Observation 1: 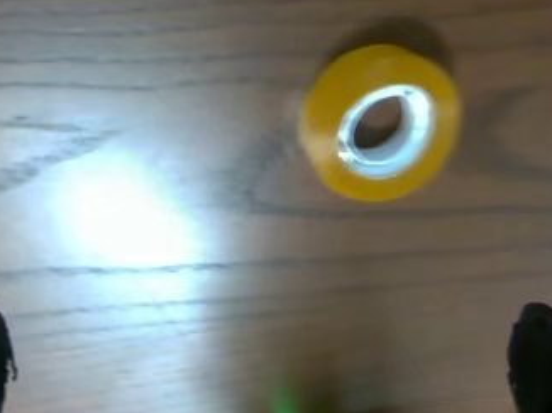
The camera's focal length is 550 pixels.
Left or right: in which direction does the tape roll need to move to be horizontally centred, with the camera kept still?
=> left
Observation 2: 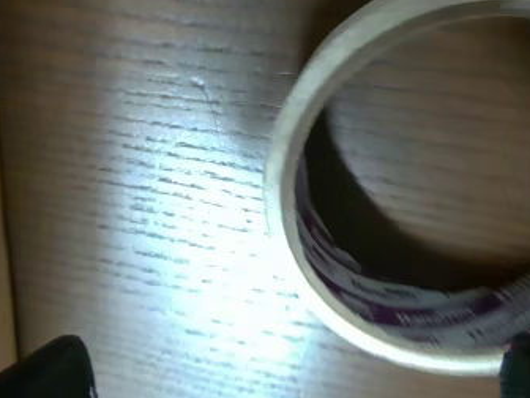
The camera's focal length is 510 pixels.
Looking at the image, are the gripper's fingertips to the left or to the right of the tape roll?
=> left
